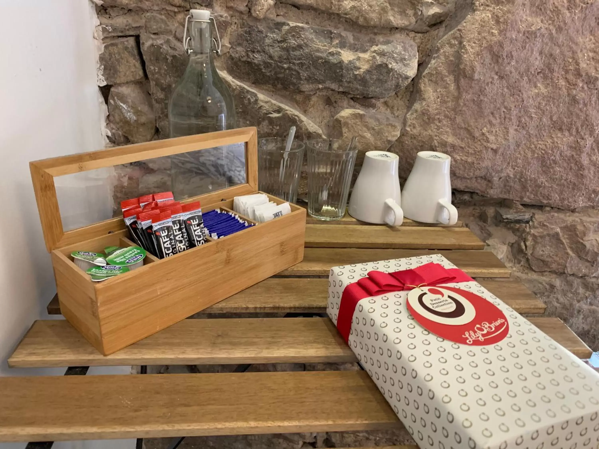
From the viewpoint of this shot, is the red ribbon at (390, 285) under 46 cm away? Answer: no
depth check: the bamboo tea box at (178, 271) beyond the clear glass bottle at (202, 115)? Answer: no
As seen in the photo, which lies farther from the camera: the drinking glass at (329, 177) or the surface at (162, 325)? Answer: the drinking glass at (329, 177)
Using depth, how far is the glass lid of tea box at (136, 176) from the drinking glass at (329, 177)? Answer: 26.6 cm
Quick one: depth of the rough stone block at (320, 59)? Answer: 80.6 cm
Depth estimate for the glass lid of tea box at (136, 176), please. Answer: 76.5 cm
